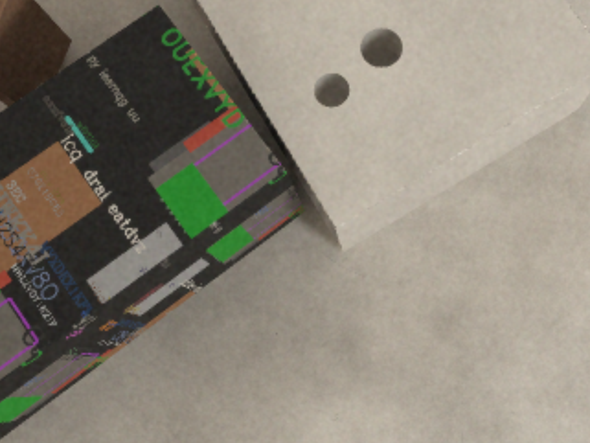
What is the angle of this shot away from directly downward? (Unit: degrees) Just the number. 12
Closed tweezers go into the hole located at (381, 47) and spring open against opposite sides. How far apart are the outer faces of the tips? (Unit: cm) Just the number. 2.0
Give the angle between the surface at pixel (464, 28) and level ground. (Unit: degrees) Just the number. 0
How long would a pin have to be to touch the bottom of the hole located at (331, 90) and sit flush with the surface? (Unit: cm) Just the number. 1.8
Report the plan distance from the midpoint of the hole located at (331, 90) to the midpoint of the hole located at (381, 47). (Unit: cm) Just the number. 3.1
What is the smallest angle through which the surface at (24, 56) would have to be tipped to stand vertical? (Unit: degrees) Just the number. 0
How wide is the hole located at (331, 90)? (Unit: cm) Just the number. 1.7
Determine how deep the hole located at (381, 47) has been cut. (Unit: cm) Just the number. 2.6
